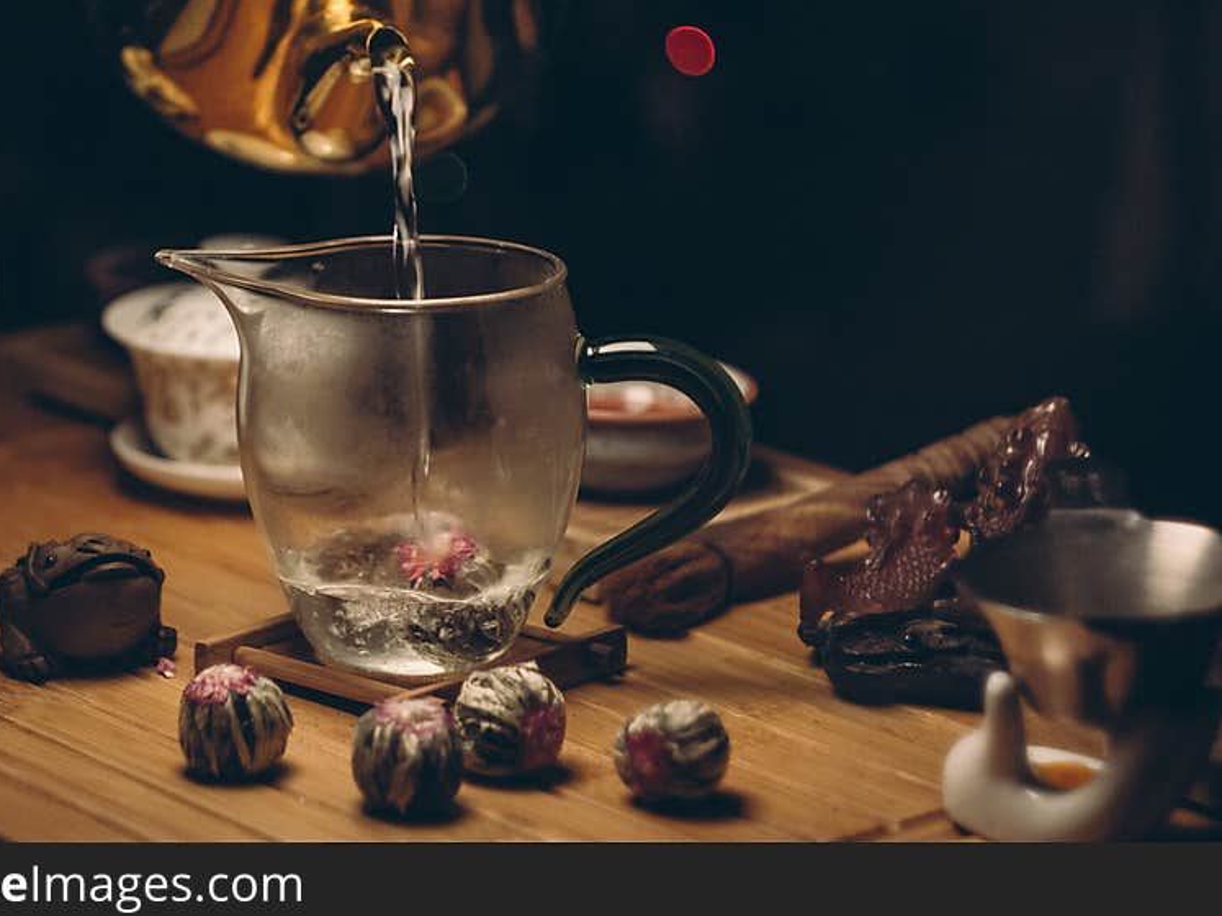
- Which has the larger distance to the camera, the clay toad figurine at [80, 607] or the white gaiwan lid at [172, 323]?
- I'd go with the white gaiwan lid.
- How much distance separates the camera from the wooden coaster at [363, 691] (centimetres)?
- The camera is 75.6 cm from the wooden coaster at [363, 691].
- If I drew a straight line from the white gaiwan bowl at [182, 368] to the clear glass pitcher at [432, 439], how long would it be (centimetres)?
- Around 16.7 cm.
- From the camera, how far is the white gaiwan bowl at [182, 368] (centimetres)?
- The depth is 89.9 cm.
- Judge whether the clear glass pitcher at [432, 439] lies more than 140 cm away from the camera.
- No.
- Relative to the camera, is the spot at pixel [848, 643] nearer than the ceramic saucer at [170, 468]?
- Yes.
